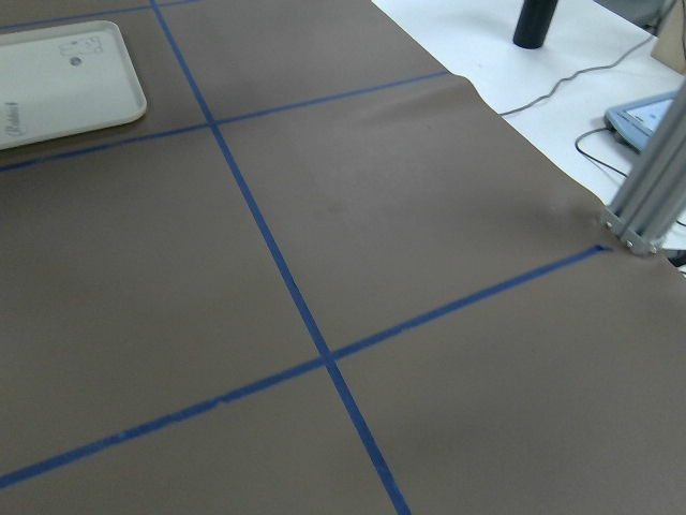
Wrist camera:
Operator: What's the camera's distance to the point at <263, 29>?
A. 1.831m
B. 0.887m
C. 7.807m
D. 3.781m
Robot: B
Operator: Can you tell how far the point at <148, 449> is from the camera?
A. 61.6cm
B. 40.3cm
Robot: B
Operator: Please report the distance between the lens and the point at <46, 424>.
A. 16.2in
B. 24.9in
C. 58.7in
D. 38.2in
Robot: A
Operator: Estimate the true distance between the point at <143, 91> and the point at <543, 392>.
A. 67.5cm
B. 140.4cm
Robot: A
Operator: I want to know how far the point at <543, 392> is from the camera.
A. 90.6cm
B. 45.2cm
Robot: B
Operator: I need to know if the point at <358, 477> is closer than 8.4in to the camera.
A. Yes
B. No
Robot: B
